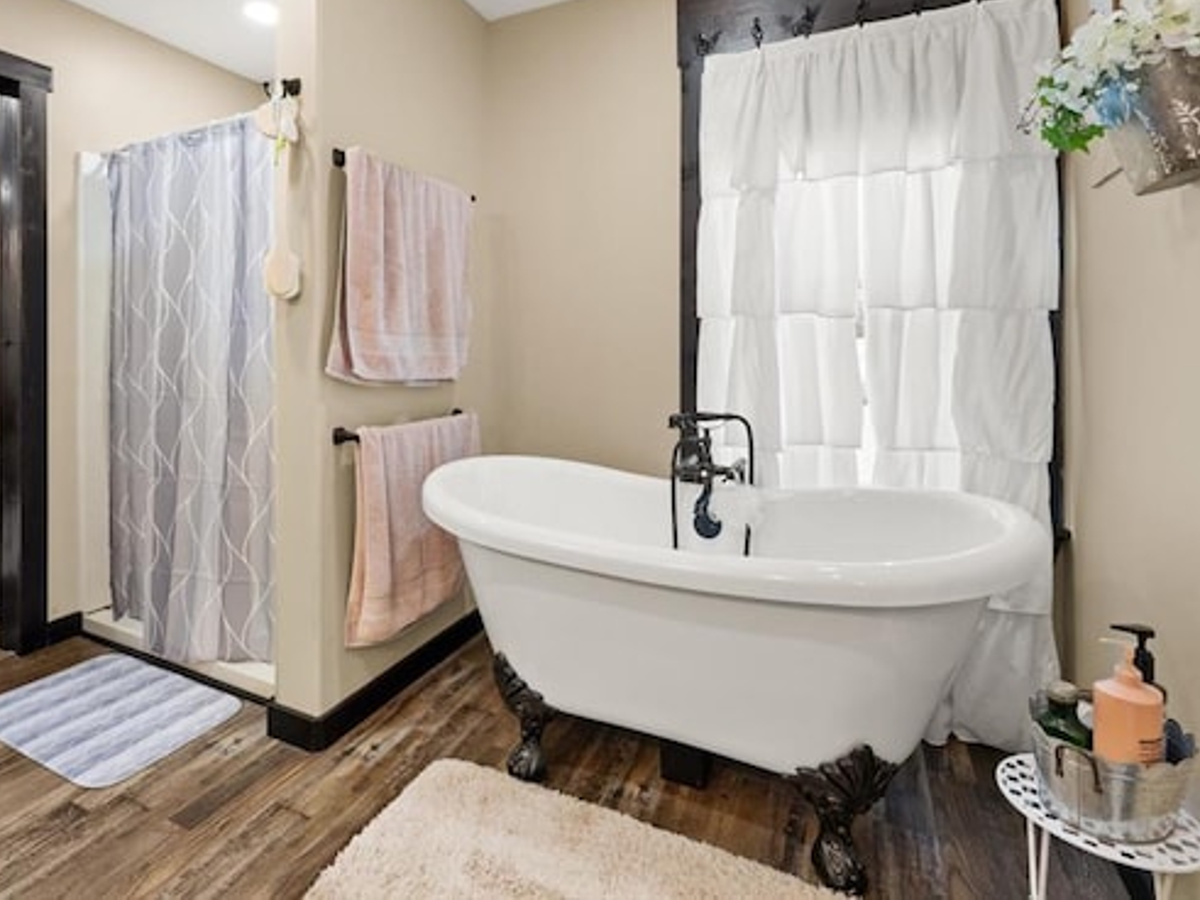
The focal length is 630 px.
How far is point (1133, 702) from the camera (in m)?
0.950
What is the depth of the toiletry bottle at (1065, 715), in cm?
104.8
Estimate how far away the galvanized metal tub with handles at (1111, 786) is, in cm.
94.6
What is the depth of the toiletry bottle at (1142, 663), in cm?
101.6
